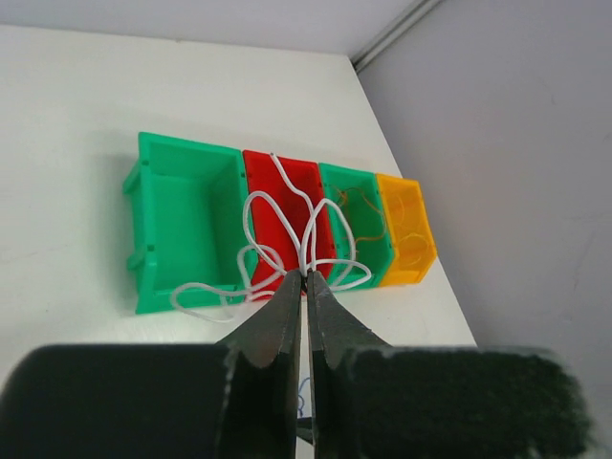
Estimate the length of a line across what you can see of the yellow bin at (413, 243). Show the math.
Physical span ≈ 18.2 cm
Edge pixels: (405, 179), (408, 283)
Apparent span = sqrt((408 - 405)^2 + (283 - 179)^2) = 104 px
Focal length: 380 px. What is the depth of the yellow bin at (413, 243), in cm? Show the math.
Distance = focal length * physical span / apparent span = 380 * 18.2 / 104 = 66.5 cm
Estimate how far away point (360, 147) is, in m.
0.735
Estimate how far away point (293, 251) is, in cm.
54.8
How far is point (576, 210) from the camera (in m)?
0.643
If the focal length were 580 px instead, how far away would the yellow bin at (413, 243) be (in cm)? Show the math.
Distance = focal length * physical span / apparent span = 580 * 18.2 / 104 = 101.5 cm
